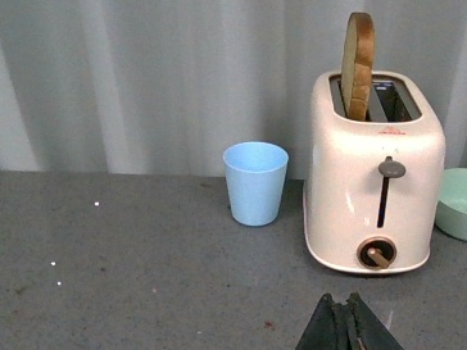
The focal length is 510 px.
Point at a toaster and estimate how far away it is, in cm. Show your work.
Pixel: (373, 175)
Endpoints: (309, 167), (441, 178)
Apparent size = sqrt((441 - 309)^2 + (178 - 167)^2) = 132 px
Real size: about 12.9 cm
Distance from the camera = focal length * real size / apparent size = 510 * 12.9 / 132 = 49.8 cm
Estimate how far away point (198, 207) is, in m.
0.669
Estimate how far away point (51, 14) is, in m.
0.645
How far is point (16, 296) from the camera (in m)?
0.509
